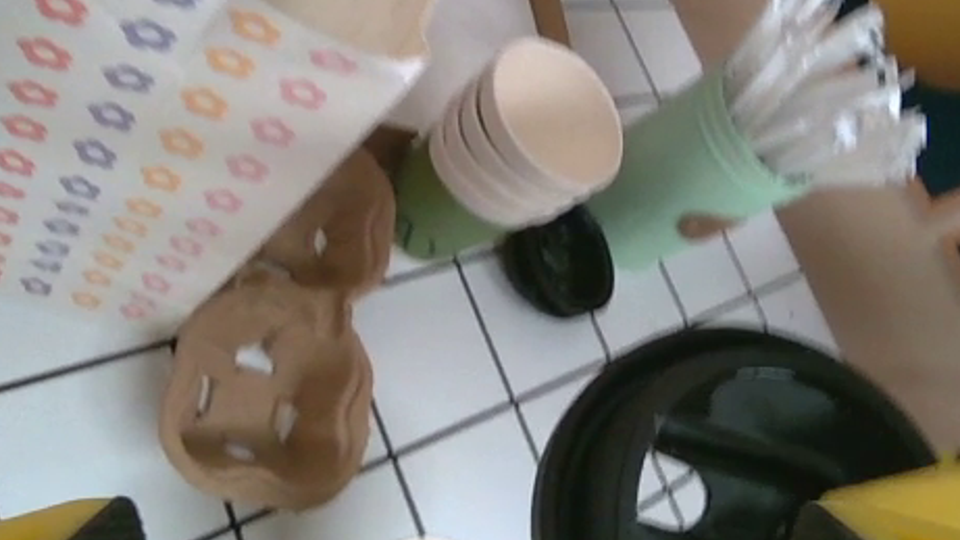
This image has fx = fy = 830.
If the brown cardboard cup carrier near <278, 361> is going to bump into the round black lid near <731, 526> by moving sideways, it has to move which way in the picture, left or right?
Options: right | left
right
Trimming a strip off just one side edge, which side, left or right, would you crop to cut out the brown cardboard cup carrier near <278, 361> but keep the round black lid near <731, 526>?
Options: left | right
left
